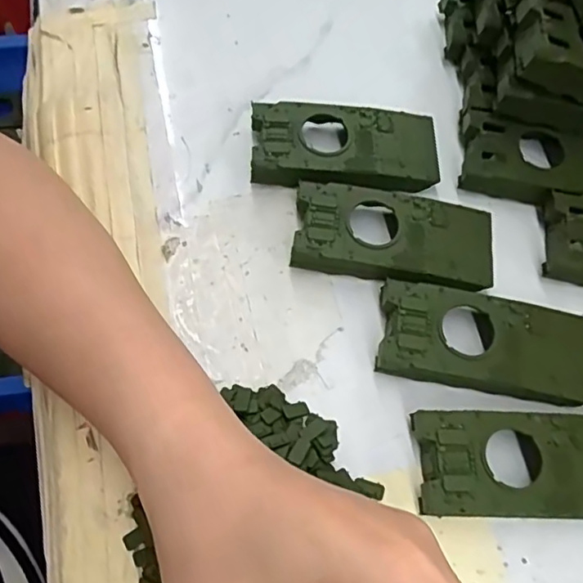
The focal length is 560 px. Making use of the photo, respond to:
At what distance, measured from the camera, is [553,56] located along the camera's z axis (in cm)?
30.1

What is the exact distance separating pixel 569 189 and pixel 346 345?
148 mm

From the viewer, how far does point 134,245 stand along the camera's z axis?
0.295 metres

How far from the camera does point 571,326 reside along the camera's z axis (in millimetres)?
298

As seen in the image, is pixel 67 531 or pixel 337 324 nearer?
pixel 67 531

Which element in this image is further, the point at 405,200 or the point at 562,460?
the point at 405,200

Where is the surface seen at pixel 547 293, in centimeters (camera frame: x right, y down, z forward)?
(13.3, 0.2, 31.3)

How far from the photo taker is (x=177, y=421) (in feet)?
0.587

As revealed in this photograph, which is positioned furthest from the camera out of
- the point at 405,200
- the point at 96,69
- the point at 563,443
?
the point at 96,69

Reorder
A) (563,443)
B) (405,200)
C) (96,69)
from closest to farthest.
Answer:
(563,443) < (405,200) < (96,69)

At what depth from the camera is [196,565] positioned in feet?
0.500

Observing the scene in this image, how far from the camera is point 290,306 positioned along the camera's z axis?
29.5 centimetres

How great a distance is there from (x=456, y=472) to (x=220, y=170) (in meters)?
0.203

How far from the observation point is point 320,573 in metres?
0.144

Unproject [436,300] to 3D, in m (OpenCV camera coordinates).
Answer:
(0.070, 0.005, 0.286)

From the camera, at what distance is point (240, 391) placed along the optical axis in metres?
0.270

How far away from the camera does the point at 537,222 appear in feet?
1.113

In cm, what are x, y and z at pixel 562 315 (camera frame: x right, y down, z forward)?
(13.5, 1.3, 30.0)

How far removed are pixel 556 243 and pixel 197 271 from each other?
190 millimetres

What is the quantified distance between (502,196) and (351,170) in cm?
8.8

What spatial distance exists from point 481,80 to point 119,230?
0.227m

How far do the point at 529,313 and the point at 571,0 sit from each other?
169mm
